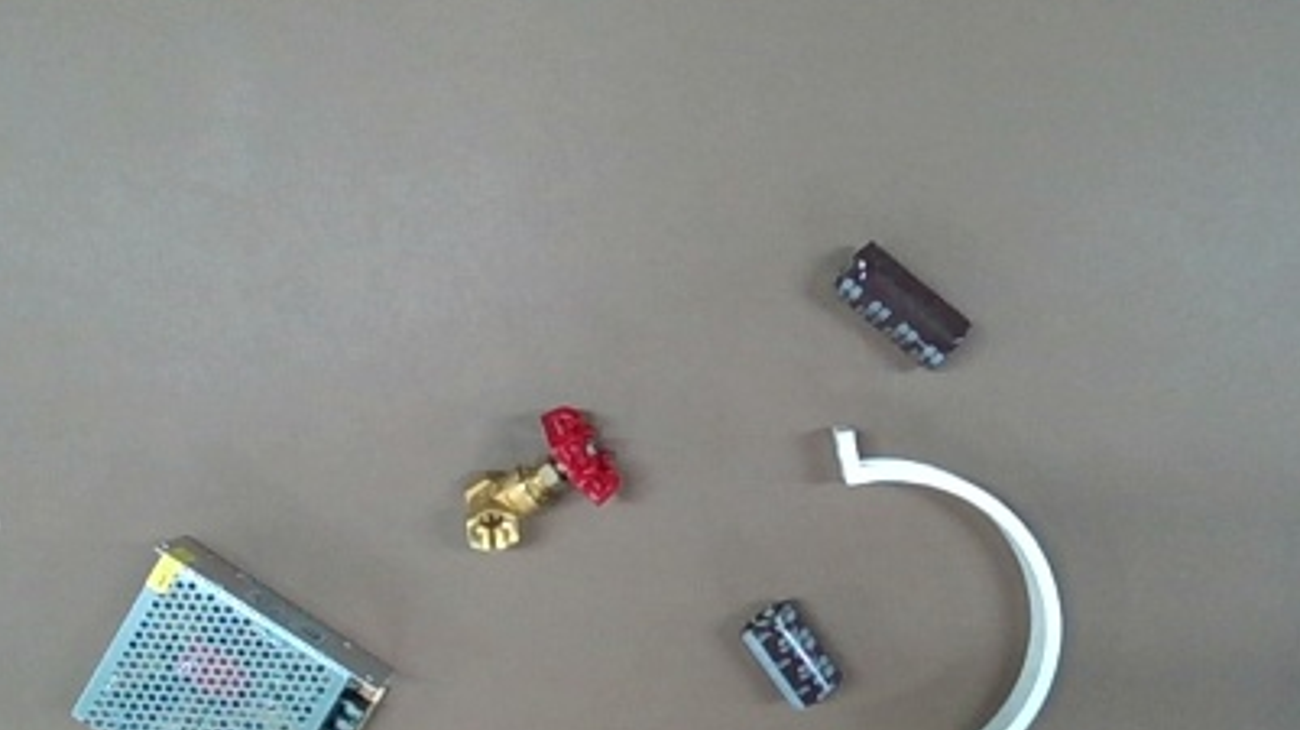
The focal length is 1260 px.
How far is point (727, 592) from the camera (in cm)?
62.8
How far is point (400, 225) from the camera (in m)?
0.611
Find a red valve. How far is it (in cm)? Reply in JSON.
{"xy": [588, 465], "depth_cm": 58.5}
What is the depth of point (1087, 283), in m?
0.593
